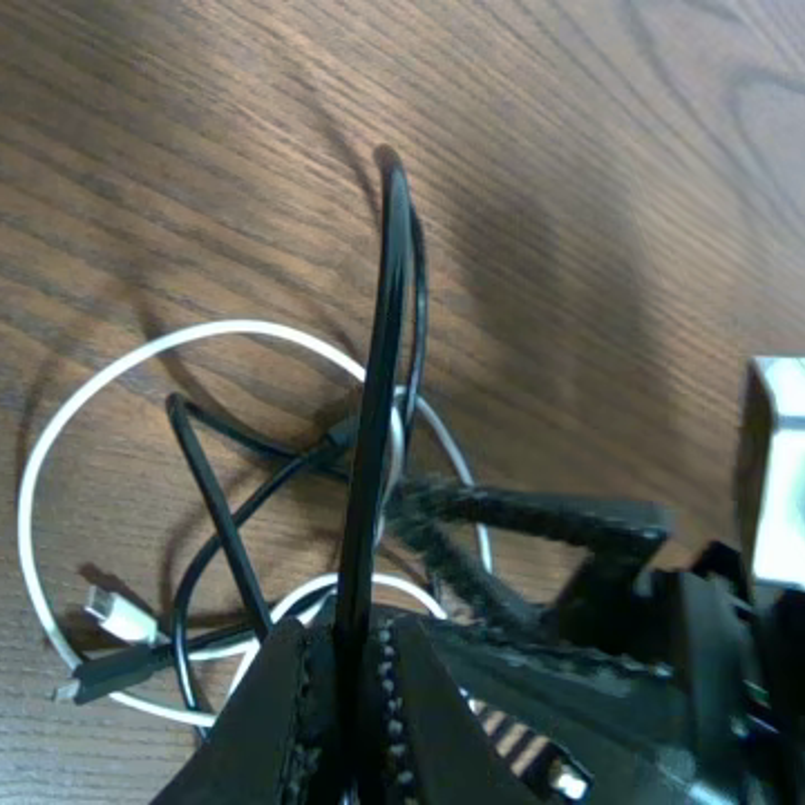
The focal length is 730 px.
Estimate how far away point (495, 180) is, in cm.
28.6
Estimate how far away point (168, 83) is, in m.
0.214
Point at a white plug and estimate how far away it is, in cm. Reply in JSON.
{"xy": [124, 618], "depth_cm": 20.7}
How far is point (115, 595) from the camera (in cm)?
20.6
